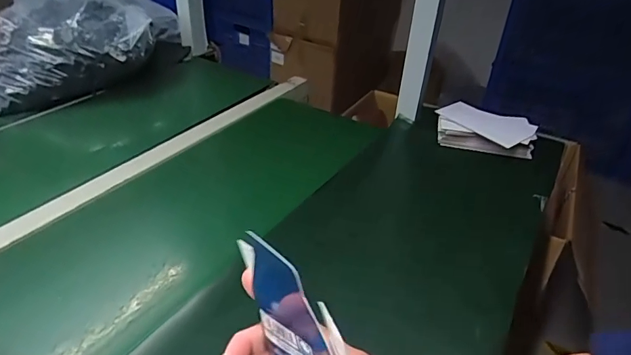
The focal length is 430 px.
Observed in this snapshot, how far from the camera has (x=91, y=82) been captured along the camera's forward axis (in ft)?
2.686

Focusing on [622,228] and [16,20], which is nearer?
[16,20]

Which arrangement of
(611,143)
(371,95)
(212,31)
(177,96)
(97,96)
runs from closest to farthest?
1. (97,96)
2. (177,96)
3. (371,95)
4. (611,143)
5. (212,31)

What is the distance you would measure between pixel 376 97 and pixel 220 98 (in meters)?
0.532

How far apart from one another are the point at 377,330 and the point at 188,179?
17.74 inches

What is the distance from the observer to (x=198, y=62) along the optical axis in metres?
1.016

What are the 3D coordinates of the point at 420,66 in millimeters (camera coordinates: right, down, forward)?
(314, -332, 1289)

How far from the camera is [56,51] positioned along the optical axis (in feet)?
2.470

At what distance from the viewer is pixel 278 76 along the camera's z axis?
88.46 inches

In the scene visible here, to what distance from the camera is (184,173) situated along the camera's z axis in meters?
0.772

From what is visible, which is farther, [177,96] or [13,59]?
[177,96]

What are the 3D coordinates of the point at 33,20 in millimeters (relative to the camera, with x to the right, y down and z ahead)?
(-500, -278, 761)

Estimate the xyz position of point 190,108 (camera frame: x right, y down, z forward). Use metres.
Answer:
(-0.321, -0.179, 1.105)

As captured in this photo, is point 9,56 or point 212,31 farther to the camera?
point 212,31

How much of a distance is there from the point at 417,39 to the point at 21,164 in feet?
3.036

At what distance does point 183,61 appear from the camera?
100.5cm

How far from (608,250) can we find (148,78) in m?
1.684

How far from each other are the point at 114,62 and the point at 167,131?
12.16 inches

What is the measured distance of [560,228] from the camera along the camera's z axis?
103.0 cm

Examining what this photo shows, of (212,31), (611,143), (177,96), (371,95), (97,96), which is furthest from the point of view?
(212,31)

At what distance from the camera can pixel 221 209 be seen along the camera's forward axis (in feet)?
2.924

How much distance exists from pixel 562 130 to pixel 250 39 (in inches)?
59.98

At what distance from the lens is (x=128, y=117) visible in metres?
1.008
